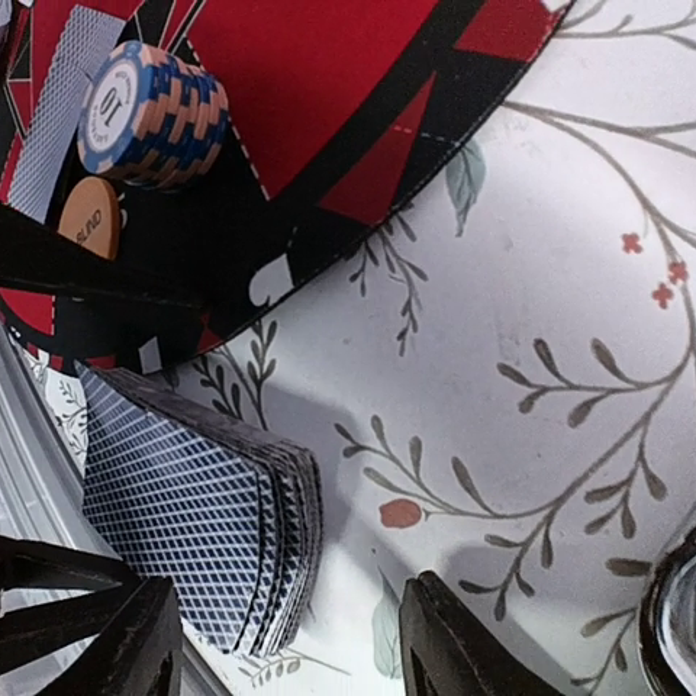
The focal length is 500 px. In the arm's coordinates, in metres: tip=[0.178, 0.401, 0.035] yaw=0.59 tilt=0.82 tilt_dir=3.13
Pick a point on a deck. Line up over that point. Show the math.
Deck: at (202, 537)
Where the gripper would land: (353, 561)
Offset right in the image: about -0.030 m
Offset up in the image: about 0.005 m
Image right, in the arm's axes = (cos(yaw), sin(yaw)) = (cos(0.59), sin(0.59)) = (0.831, 0.556)
Image up, in the arm's axes = (-sin(yaw), cos(yaw)) = (-0.556, 0.831)
Move = offset right * image right + offset up * image up = -0.030 * (0.831, 0.556) + 0.005 * (-0.556, 0.831) = (-0.028, -0.013) m
New position = tip + move = (0.178, 0.401) + (-0.028, -0.013) = (0.150, 0.388) m
Length of the move = sqrt((-0.028)^2 + (-0.013)^2) = 0.031 m
Already lined up (within 0.02 m)? 0.031 >= 0.02, so no
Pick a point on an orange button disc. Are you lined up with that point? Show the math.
Orange button disc: at (89, 218)
Where the gripper would land: (353, 561)
Offset right in the image: about -0.108 m
Offset up in the image: about 0.101 m
Image right, in the arm's axes = (cos(yaw), sin(yaw)) = (cos(0.59), sin(0.59)) = (0.831, 0.556)
Image up, in the arm's axes = (-sin(yaw), cos(yaw)) = (-0.556, 0.831)
Move = offset right * image right + offset up * image up = -0.108 * (0.831, 0.556) + 0.101 * (-0.556, 0.831) = (-0.146, 0.024) m
New position = tip + move = (0.178, 0.401) + (-0.146, 0.024) = (0.032, 0.425) m
Length of the move = sqrt((-0.146)^2 + 0.024^2) = 0.148 m
Lined up (within 0.02 m)? 0.148 >= 0.02, so no
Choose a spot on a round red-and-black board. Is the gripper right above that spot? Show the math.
Round red-and-black board: at (296, 116)
Where the gripper would land: (353, 561)
Offset right in the image: about -0.011 m
Offset up in the image: about 0.108 m
Image right, in the arm's axes = (cos(yaw), sin(yaw)) = (cos(0.59), sin(0.59)) = (0.831, 0.556)
Image up, in the arm's axes = (-sin(yaw), cos(yaw)) = (-0.556, 0.831)
Move = offset right * image right + offset up * image up = -0.011 * (0.831, 0.556) + 0.108 * (-0.556, 0.831) = (-0.069, 0.084) m
New position = tip + move = (0.178, 0.401) + (-0.069, 0.084) = (0.109, 0.485) m
Length of the move = sqrt((-0.069)^2 + 0.084^2) = 0.109 m
Lined up (within 0.02 m)? 0.109 >= 0.02, so no
